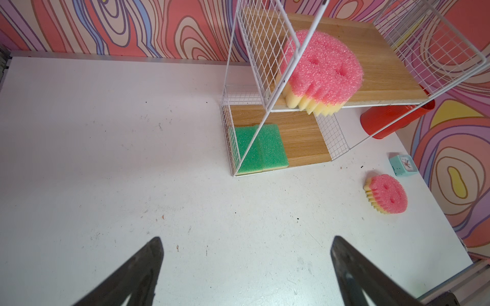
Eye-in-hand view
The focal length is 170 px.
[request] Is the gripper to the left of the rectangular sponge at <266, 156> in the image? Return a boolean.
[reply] True
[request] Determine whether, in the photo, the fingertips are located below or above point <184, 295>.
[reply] Above
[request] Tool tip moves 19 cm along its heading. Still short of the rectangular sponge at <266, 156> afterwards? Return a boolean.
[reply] True
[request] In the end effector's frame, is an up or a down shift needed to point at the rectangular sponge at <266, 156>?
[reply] Down
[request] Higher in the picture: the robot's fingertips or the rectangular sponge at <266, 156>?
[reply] The rectangular sponge at <266, 156>
